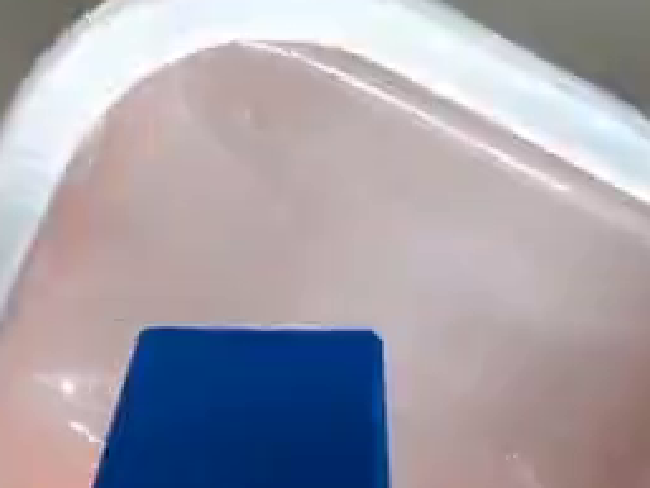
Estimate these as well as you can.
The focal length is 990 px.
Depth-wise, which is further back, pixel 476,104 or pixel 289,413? pixel 476,104
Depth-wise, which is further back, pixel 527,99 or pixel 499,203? pixel 499,203
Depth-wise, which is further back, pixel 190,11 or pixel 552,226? pixel 552,226
